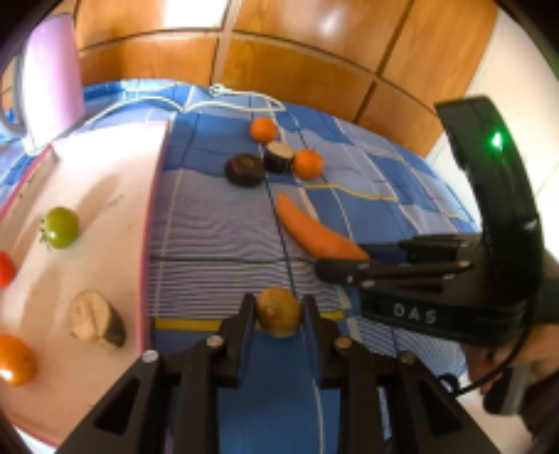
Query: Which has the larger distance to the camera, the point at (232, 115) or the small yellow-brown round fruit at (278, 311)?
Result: point at (232, 115)
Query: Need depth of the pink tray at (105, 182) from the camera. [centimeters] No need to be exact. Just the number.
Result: 15
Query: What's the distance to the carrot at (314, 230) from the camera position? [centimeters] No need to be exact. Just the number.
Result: 17
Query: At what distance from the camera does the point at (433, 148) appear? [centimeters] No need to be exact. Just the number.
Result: 59
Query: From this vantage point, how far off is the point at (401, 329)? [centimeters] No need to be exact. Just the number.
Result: 15
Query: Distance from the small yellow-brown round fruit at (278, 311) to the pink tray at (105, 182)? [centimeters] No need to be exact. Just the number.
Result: 20
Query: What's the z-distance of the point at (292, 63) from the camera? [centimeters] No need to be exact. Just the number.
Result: 35
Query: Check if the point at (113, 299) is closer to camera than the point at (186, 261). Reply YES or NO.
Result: YES
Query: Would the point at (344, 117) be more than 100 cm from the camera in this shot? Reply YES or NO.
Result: NO
